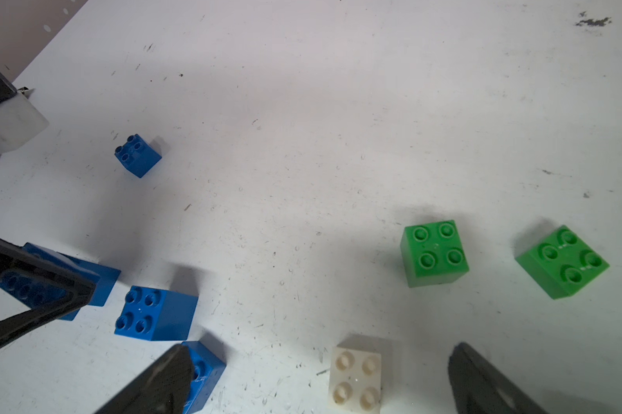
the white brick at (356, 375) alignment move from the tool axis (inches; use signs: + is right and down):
(0.8, 2.8)
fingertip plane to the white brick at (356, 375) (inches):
1.6
